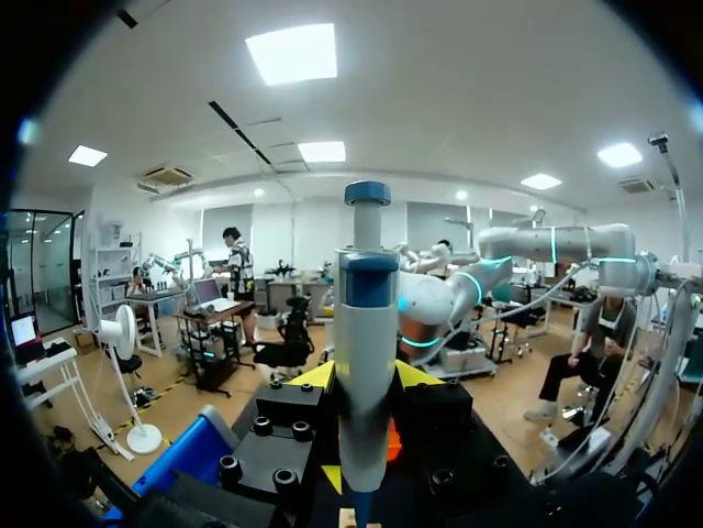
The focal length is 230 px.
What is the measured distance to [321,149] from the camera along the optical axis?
2677 millimetres

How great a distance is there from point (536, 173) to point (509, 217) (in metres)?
2.899

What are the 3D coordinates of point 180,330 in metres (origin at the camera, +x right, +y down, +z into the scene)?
(-2.466, 0.746, 2.383)

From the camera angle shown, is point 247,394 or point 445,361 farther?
point 445,361

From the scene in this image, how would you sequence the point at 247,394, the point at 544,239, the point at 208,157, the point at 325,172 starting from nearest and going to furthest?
1. the point at 544,239
2. the point at 247,394
3. the point at 208,157
4. the point at 325,172

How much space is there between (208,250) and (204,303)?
4.207m

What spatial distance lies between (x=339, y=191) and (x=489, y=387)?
4227 millimetres

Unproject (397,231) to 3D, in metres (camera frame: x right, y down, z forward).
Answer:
(0.782, -1.002, 5.242)

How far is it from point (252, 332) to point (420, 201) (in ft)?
14.764

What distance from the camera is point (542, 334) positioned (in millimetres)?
2982

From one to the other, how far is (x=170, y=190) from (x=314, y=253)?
3524mm

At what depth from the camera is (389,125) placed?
2.171 m

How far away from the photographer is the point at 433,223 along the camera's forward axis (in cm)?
526.0

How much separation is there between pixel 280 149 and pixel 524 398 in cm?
392.8

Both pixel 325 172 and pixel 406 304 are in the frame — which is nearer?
pixel 406 304

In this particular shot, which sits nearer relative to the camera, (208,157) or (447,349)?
(447,349)

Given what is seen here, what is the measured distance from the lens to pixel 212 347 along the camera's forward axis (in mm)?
2057

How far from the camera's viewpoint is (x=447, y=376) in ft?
6.510

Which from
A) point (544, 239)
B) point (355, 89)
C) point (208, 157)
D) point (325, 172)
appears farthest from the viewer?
point (325, 172)

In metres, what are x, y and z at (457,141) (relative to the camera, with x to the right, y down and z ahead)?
(1.166, -1.653, 2.365)

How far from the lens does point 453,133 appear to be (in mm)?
2197

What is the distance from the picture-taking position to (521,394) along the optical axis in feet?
5.220

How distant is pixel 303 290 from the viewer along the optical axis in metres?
4.247
